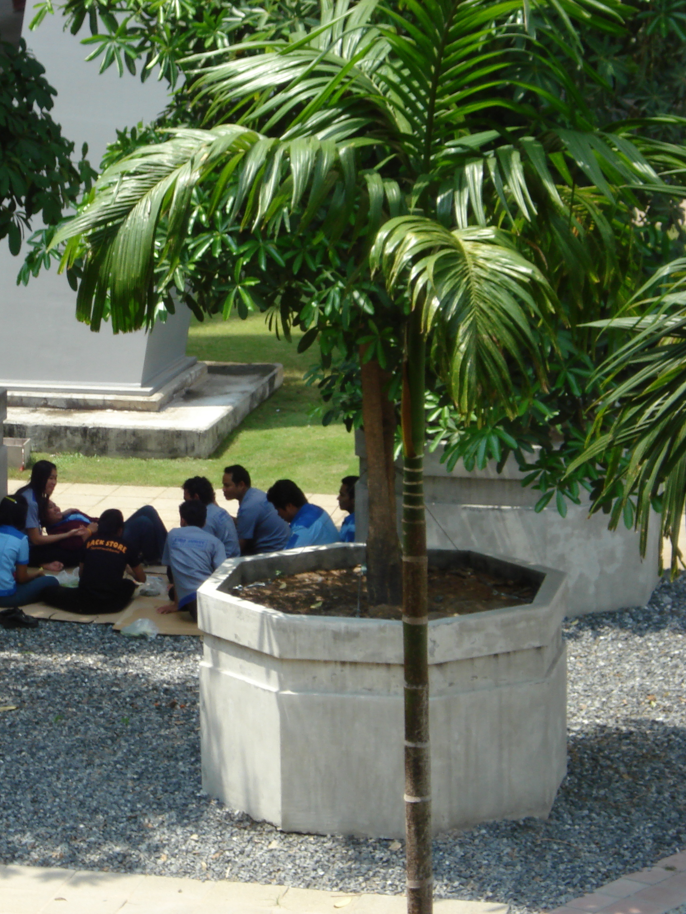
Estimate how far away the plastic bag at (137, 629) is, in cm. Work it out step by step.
Edges: (121, 629), (157, 633)
Actual size ≈ 23.2 cm
Size in the image = √((157 − 121)² + (633 − 629)²) = 36 px
Focal length ≈ 2620 px
Depth = focal length × actual size / size in the image = 2620 × 23.2 / 36 = 1688.4 cm
